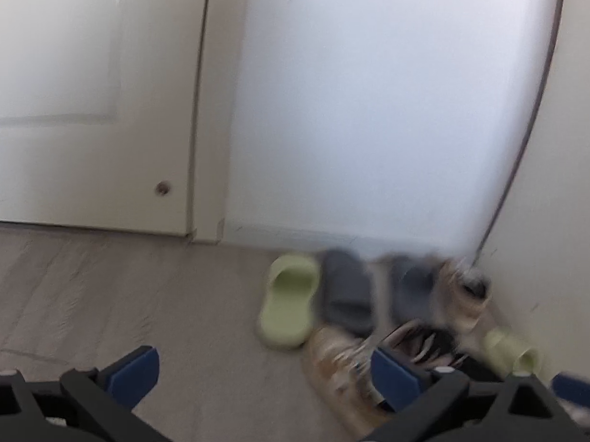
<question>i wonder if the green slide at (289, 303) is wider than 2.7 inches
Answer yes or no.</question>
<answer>Yes.</answer>
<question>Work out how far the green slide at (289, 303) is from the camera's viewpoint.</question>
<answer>700 millimeters.</answer>
